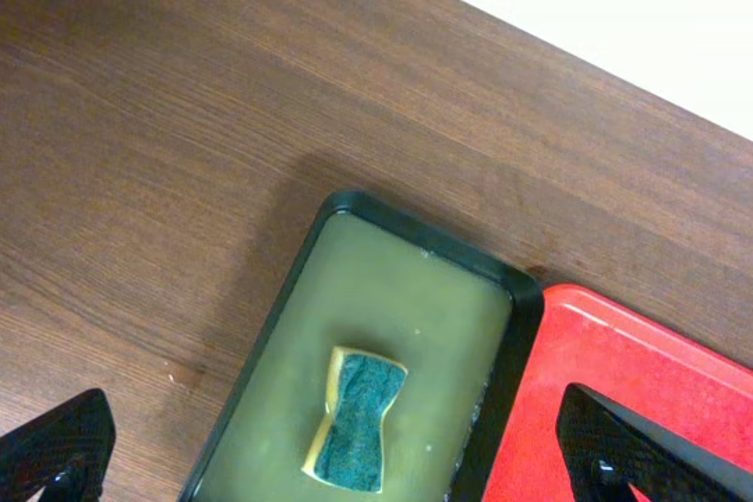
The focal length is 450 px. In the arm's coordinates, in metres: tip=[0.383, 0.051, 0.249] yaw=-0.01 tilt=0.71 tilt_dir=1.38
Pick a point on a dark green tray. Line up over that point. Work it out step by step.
Dark green tray: pixel (354, 202)
Where the gripper would land: (283, 375)
Offset right in the picture ≈ 0.051 m
Offset up in the picture ≈ 0.135 m
Picture right, in the arm's axes = (cos(yaw), sin(yaw)) = (cos(-0.01), sin(-0.01)) = (1.000, -0.010)
Picture up, in the arm's axes = (-sin(yaw), cos(yaw)) = (0.010, 1.000)
Move = offset right × picture right + offset up × picture up = 0.051 × (1.000, -0.010) + 0.135 × (0.010, 1.000) = (0.052, 0.134) m
Target = tip + move = (0.383, 0.051) + (0.052, 0.134) = (0.435, 0.185) m
Length of the move = √(0.052² + 0.134²) = 0.144 m
Lined up before moving (within 0.02 m)? 0.144 ≥ 0.02, so no
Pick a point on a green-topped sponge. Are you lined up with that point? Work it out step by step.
Green-topped sponge: pixel (367, 377)
Where the gripper would land: (283, 375)
Offset right in the picture ≈ 0.060 m
Offset up in the picture ≈ 0.000 m
Picture right, in the arm's axes = (cos(yaw), sin(yaw)) = (cos(-0.01), sin(-0.01)) = (1.000, -0.010)
Picture up, in the arm's axes = (-sin(yaw), cos(yaw)) = (0.010, 1.000)
Move = offset right × picture right + offset up × picture up = 0.060 × (1.000, -0.010) + 0.000 × (0.010, 1.000) = (0.060, -0.001) m
Target = tip + move = (0.383, 0.051) + (0.060, -0.001) = (0.443, 0.050) m
Length of the move = √(0.060² + (-0.001)²) = 0.060 m
Lined up (within 0.02 m)? 0.060 ≥ 0.02, so no
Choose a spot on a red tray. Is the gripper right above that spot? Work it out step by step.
Red tray: pixel (603, 347)
Where the gripper would land: (283, 375)
Offset right in the picture ≈ 0.274 m
Offset up in the picture ≈ 0.024 m
Picture right, in the arm's axes = (cos(yaw), sin(yaw)) = (cos(-0.01), sin(-0.01)) = (1.000, -0.010)
Picture up, in the arm's axes = (-sin(yaw), cos(yaw)) = (0.010, 1.000)
Move = offset right × picture right + offset up × picture up = 0.274 × (1.000, -0.010) + 0.024 × (0.010, 1.000) = (0.274, 0.021) m
Target = tip + move = (0.383, 0.051) + (0.274, 0.021) = (0.657, 0.072) m
Length of the move = √(0.274² + 0.021²) = 0.275 m
Lined up (within 0.02 m)? 0.275 ≥ 0.02, so no
